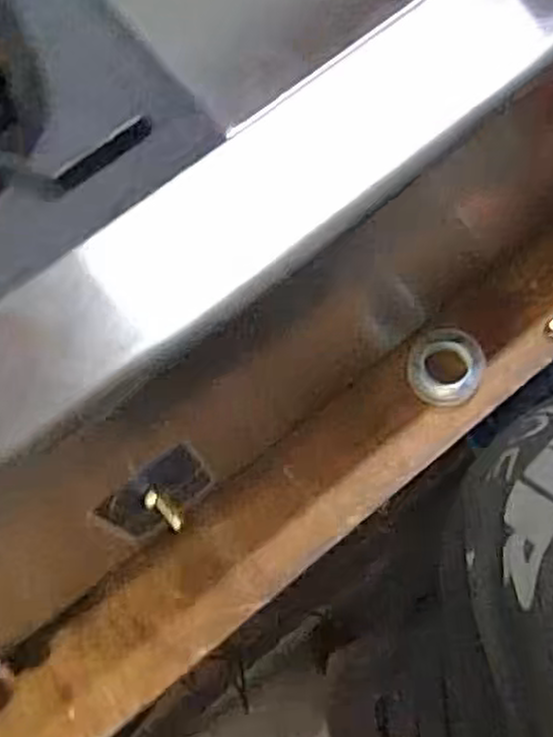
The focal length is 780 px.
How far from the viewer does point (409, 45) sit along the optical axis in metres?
0.41

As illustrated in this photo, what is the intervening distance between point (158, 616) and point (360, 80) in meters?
0.41

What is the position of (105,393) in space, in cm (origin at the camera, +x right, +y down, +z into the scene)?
(-8.0, 1.2, 37.3)

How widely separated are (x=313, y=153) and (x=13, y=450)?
0.667 ft

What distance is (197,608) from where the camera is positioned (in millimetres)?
604

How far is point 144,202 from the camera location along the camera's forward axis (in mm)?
390

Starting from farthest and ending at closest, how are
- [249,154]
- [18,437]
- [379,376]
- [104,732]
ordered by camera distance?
[379,376]
[104,732]
[249,154]
[18,437]

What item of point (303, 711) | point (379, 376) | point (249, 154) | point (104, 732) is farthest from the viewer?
point (303, 711)

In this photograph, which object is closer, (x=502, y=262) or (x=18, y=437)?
(x=18, y=437)

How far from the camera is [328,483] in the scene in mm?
636

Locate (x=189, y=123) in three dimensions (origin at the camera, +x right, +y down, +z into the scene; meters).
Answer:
(-0.043, -0.122, 0.401)

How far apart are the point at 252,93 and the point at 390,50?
2.96 inches

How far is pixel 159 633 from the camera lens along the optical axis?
0.60 metres

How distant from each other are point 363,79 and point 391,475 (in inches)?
12.93

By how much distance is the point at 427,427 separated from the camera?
0.64m

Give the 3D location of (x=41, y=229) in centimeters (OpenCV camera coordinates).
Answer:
(-11.1, -6.6, 38.5)

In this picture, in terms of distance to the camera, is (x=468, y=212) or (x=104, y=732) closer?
(x=104, y=732)

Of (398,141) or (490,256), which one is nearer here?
(398,141)

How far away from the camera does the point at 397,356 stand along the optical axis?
2.156 feet

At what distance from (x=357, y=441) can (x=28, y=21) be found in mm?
382

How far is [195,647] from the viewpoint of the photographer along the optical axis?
0.59 metres

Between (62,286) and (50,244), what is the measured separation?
0.071 ft

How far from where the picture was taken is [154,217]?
0.39 m
